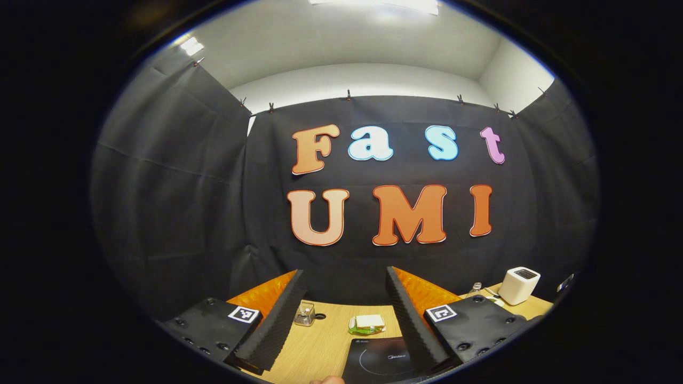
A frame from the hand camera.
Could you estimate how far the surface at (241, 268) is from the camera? About 0.667 m.
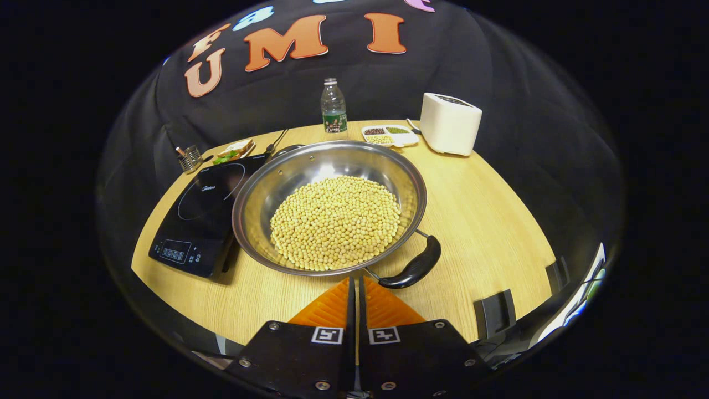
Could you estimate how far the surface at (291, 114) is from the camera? About 0.619 m.
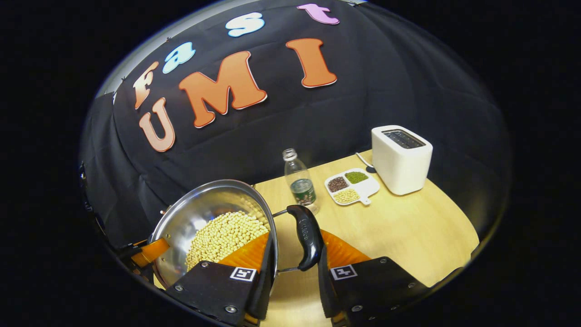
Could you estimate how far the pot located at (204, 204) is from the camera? About 0.226 m.
